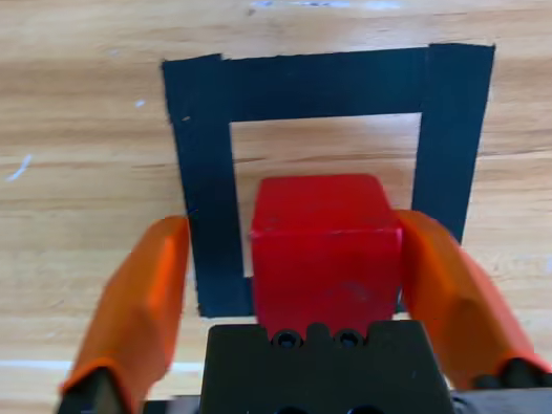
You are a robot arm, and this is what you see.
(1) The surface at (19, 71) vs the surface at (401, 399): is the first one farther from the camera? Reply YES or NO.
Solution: YES
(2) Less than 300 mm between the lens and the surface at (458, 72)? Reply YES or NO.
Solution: YES
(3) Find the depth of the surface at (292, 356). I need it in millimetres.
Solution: approximately 74 mm
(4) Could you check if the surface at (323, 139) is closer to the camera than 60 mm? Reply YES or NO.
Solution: NO
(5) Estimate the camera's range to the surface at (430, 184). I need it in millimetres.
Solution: approximately 145 mm
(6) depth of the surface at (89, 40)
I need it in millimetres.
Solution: approximately 128 mm
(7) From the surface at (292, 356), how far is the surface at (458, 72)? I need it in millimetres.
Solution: approximately 102 mm
